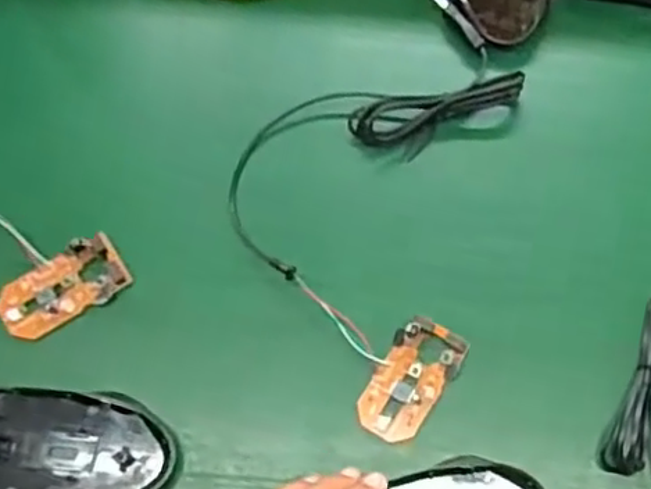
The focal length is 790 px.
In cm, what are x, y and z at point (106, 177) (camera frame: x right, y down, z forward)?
(-16.2, -4.9, 65.0)

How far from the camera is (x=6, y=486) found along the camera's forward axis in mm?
429

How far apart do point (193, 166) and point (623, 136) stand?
38.4 cm

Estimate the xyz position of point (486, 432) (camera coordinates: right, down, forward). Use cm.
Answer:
(8.9, 10.4, 42.0)

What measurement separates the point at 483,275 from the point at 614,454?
13.0 centimetres

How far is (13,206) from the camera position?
64.9 cm

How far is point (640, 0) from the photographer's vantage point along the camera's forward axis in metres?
0.506

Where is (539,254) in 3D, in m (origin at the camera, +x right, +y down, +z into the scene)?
(0.127, 0.006, 0.455)

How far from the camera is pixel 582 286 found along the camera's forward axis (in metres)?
0.443

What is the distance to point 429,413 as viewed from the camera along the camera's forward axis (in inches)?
16.31

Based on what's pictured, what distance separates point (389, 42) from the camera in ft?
1.980

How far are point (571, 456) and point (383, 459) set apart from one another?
102mm

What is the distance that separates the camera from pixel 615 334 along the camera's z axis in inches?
16.83

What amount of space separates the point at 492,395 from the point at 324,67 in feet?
0.994

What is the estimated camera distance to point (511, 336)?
442 millimetres

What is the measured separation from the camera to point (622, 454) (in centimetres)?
38.2
